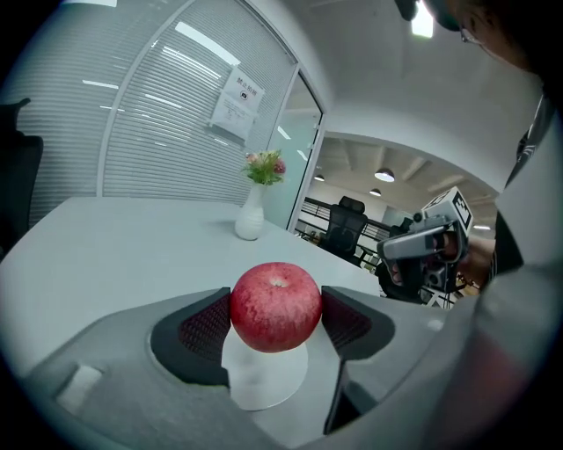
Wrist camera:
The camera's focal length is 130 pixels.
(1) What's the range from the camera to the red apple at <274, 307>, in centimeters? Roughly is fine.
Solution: Around 7 cm.
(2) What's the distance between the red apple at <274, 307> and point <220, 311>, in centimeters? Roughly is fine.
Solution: Around 3 cm.
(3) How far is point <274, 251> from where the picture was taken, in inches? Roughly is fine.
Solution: Around 18 in.
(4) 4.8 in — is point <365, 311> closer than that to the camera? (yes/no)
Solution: Yes.
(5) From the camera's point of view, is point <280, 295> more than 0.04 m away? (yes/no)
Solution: Yes.
